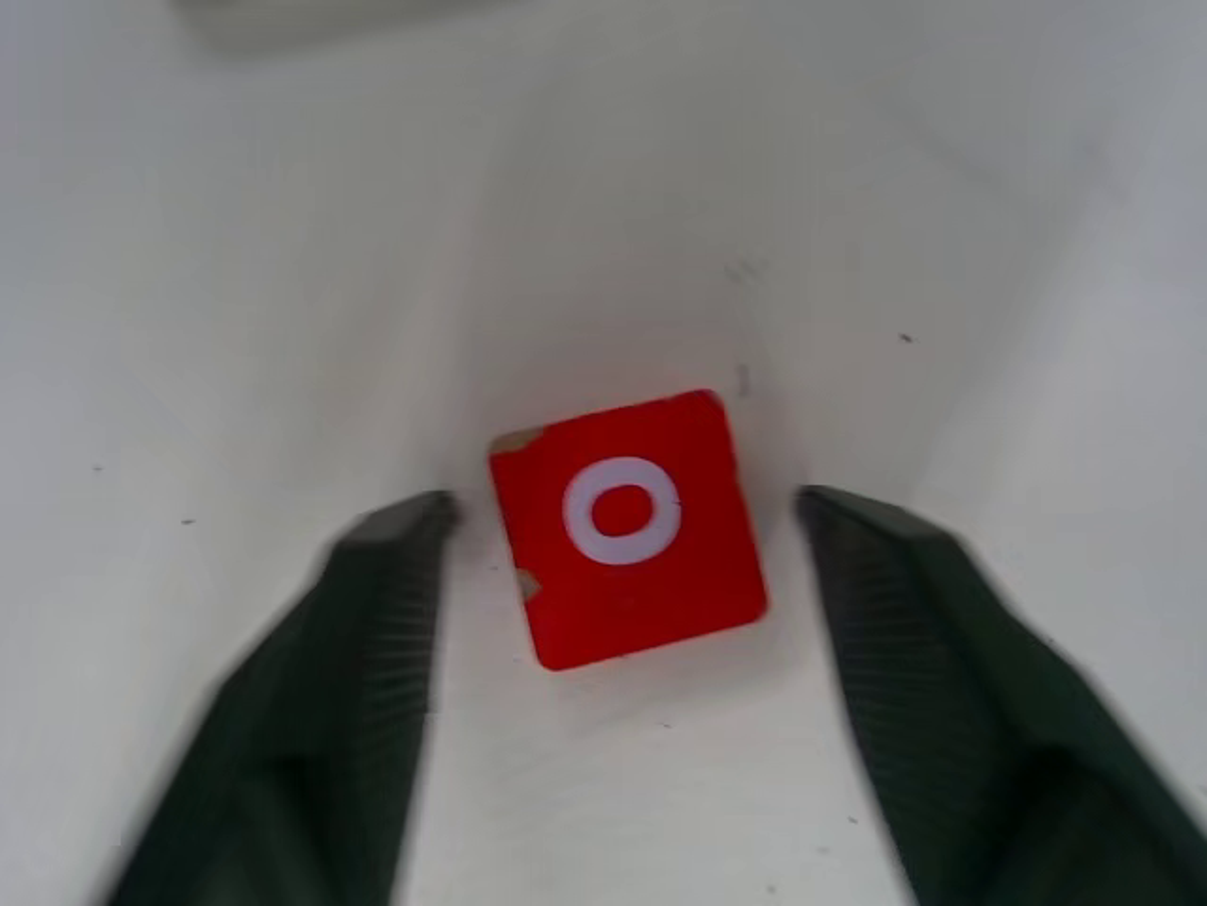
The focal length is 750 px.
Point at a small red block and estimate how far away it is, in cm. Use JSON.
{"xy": [634, 555], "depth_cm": 9.9}
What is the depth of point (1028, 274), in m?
0.109
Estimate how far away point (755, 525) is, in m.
0.108
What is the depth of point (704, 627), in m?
0.098
